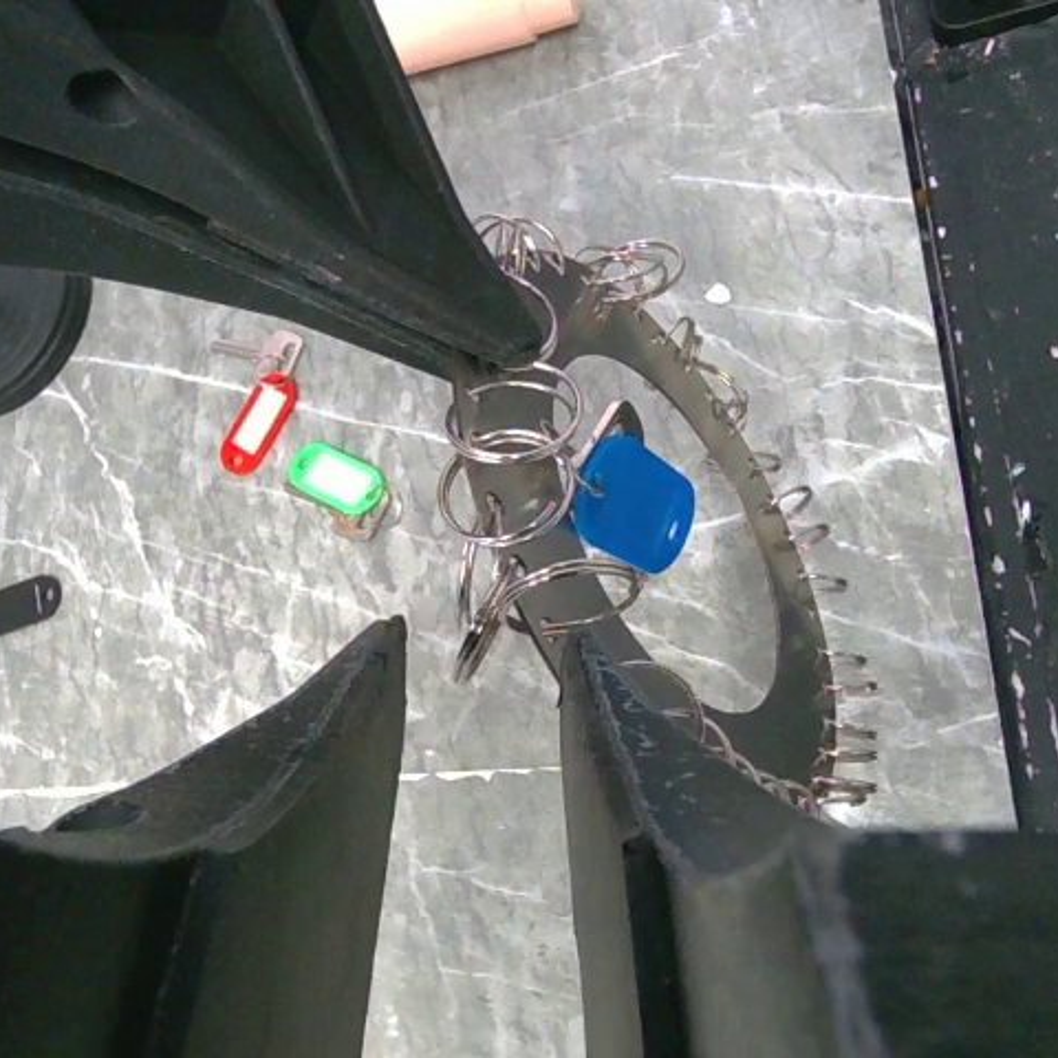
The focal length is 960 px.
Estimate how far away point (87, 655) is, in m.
0.429
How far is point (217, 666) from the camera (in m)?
0.400
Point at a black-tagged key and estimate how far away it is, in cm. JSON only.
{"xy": [27, 600], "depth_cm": 44.8}
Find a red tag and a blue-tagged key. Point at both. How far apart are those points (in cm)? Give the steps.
Red tag: pixel (274, 395), depth ≈ 42.4 cm
Blue-tagged key: pixel (631, 494), depth ≈ 19.0 cm
Difference across the image ≈ 14.3 cm
Depth difference = 42.4 - 19.0 = 23.4 cm
Distance = sqrt(difference across the image^2 + depth difference^2) = sqrt(14.3^2 + 23.4^2) = 27.4 cm
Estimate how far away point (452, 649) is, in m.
0.361
